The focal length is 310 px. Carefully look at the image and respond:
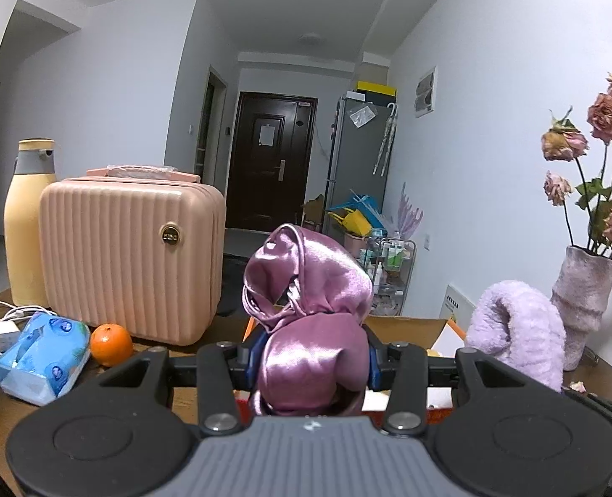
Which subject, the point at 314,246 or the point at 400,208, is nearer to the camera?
the point at 314,246

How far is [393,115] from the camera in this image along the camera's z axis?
2.781 metres

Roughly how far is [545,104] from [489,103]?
0.420 metres

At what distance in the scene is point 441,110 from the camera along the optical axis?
174.6 centimetres

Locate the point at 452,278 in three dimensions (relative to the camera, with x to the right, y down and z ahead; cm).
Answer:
(73.9, 15.0, 147.0)

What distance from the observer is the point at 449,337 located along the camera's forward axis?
1.560 feet

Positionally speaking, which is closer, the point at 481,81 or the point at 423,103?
the point at 481,81

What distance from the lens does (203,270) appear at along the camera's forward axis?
417 millimetres

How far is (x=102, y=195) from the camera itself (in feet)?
1.192

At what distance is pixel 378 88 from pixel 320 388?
329.9 cm

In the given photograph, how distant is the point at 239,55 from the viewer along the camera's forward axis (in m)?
3.936

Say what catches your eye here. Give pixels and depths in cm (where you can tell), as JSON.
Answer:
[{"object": "pink ribbed suitcase", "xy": [135, 259], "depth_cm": 38.7}, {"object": "blue tissue pack", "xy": [42, 357]}, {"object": "lilac band", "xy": [517, 330]}, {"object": "yellow bottle", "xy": [27, 221]}, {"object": "white charger", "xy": [4, 334]}, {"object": "shiny purple satin scrunchie", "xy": [311, 305], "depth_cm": 13.5}]

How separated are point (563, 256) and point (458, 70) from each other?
1.317 m

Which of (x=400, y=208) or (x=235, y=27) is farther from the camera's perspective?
(x=235, y=27)

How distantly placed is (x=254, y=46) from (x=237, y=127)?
129.3cm

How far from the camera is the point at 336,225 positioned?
2970 mm

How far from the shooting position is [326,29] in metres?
2.978

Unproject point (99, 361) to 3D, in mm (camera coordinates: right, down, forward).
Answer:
(-279, 149, 336)
